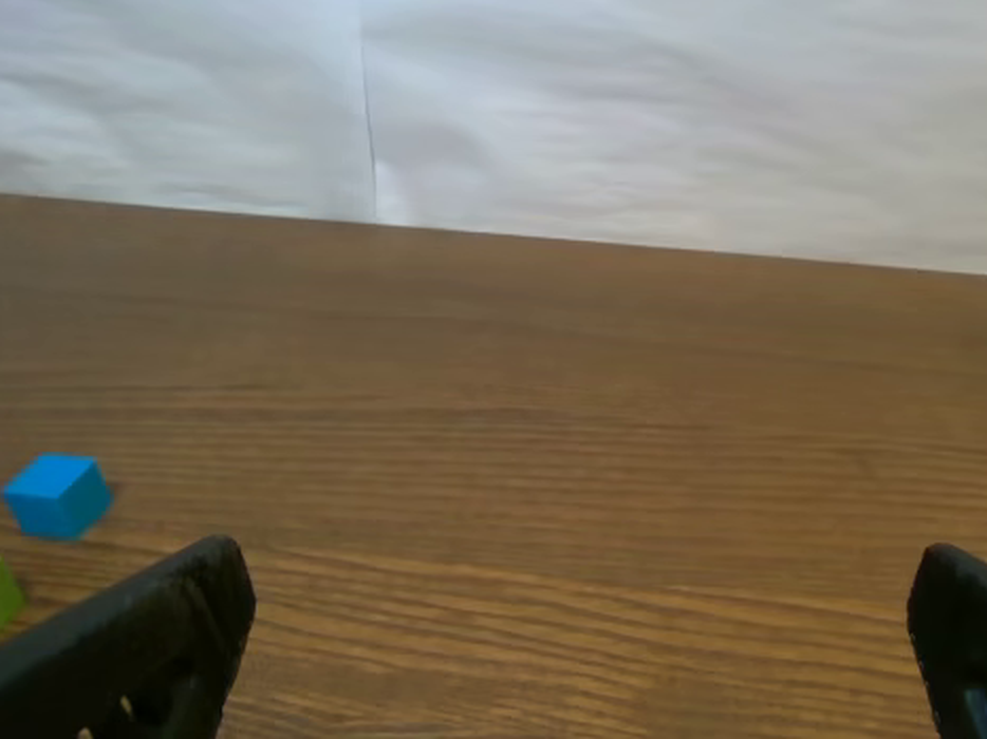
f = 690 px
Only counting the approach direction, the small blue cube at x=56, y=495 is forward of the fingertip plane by 0.164m.
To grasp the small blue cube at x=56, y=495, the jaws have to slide left.
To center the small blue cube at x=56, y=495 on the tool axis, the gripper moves 0.234m to the left and 0.121m down.
